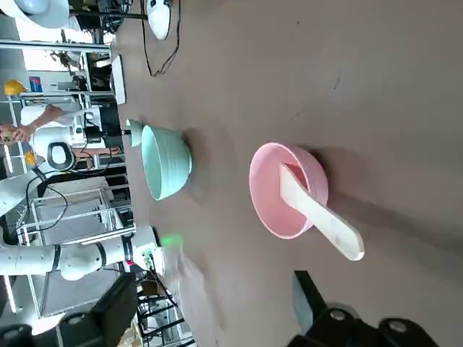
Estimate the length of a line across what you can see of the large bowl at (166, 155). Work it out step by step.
Actual span ~ 16.8 cm
Opposite edges: (166, 129), (166, 196)
Span in the image = 196 - 129 = 67 px
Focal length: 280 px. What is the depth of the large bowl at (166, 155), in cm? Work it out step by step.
Distance from the camera = focal length * actual span / span in the image = 280 * 16.8 / 67 = 70.2 cm
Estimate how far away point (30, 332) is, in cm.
9.5
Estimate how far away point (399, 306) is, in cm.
28.7
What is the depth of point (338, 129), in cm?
32.0
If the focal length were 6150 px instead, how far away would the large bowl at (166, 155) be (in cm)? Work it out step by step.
Distance from the camera = focal length * actual span / span in the image = 6150 * 16.8 / 67 = 1542.1 cm
